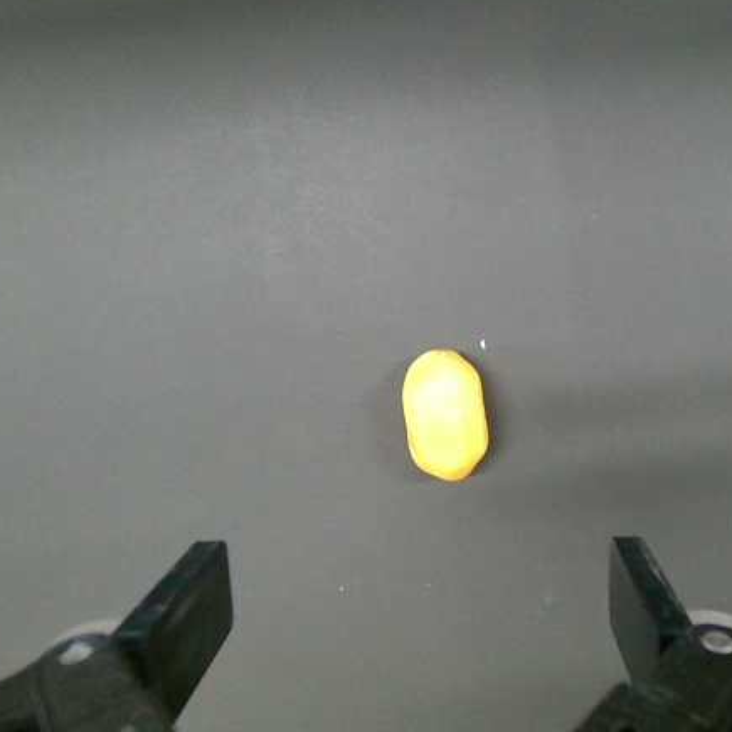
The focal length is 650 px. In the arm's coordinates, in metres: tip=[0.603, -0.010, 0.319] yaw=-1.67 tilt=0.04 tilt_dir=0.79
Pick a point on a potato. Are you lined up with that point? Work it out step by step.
Potato: at (445, 416)
Going straight down, the gripper lands at: (460, 400)
Gap right in the picture ≈ -0.011 m
Gap up in the picture ≈ -0.010 m
Picture right, in the arm's axes = (cos(yaw), sin(yaw)) = (cos(-1.67), sin(-1.67)) = (-0.099, -0.995)
Picture up, in the arm's axes = (-sin(yaw), cos(yaw)) = (0.995, -0.099)
Move = gap right · picture right + gap up · picture up = -0.011 · (-0.099, -0.995) + (-0.010) · (0.995, -0.099) = (-0.009, 0.012) m
Target = tip + move = (0.603, -0.010) + (-0.009, 0.012) = (0.594, 0.002) m
Length of the move = √((-0.009)² + 0.012²) = 0.015 m
Lined up (within 0.02 m)? 0.015 < 0.02, so yes
